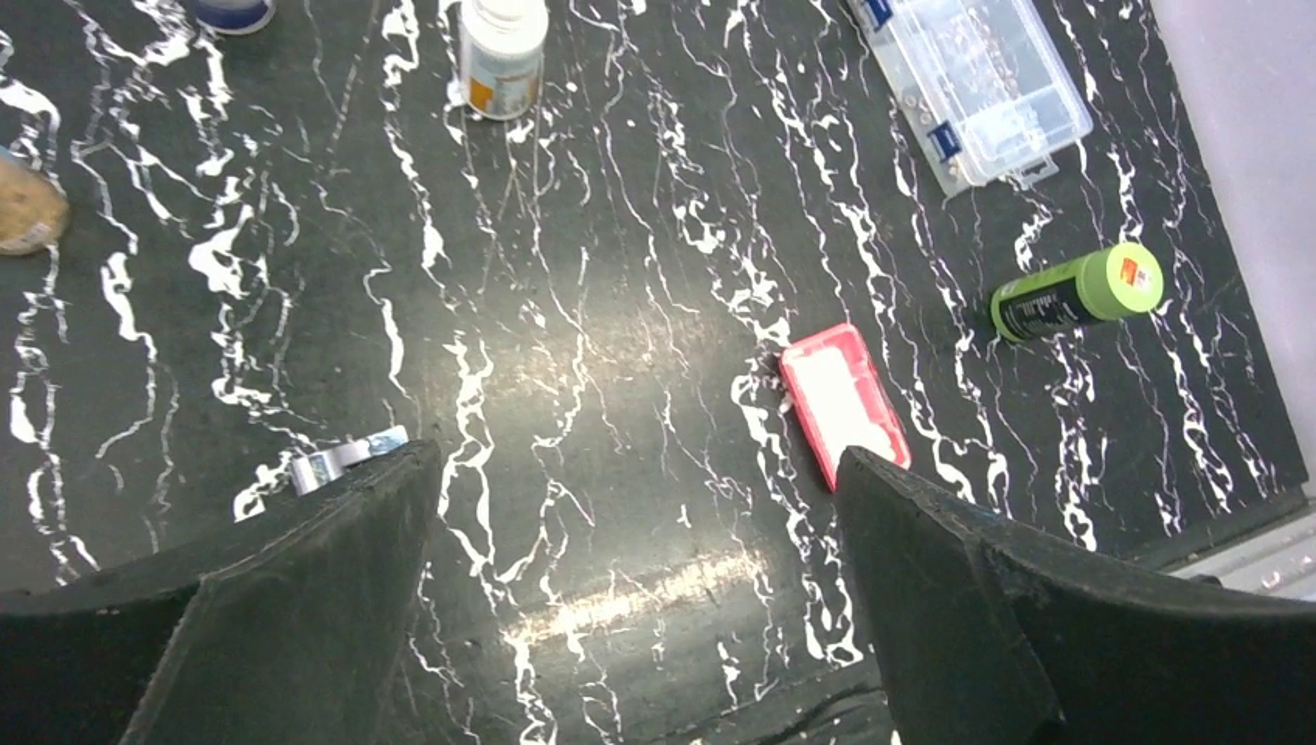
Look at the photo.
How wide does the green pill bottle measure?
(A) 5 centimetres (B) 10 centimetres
A
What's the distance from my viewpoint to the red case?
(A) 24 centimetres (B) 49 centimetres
B
